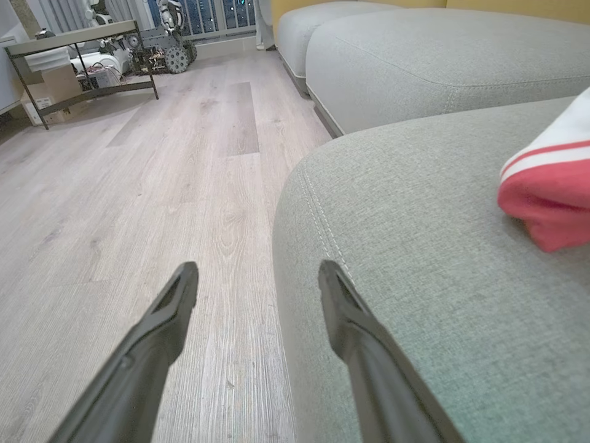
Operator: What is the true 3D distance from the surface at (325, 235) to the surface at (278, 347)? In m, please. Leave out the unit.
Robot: 0.352
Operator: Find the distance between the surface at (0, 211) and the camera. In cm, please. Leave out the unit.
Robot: 95.4
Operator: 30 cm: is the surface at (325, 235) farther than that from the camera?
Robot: Nope
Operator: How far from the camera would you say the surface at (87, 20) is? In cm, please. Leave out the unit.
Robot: 243.2
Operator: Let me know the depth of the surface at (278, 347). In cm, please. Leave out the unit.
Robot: 52.7
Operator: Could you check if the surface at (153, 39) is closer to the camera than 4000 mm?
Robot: Yep
